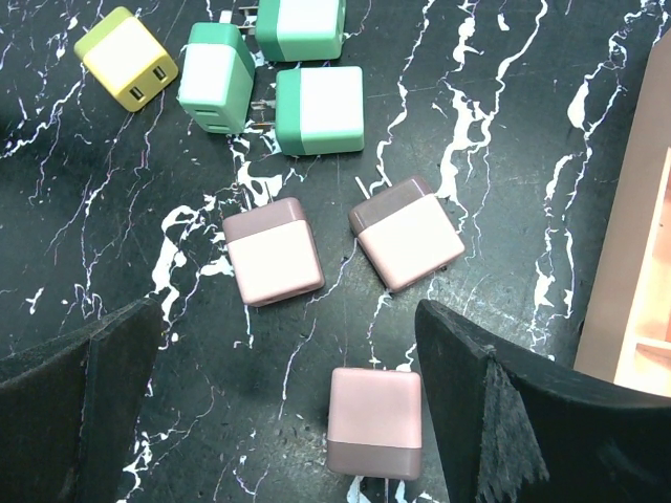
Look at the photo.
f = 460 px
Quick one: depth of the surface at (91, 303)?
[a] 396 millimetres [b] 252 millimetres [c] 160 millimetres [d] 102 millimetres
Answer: b
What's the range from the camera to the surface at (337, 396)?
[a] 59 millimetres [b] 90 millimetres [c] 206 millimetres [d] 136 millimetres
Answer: c
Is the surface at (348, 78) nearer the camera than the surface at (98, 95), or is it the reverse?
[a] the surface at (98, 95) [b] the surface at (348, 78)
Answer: b
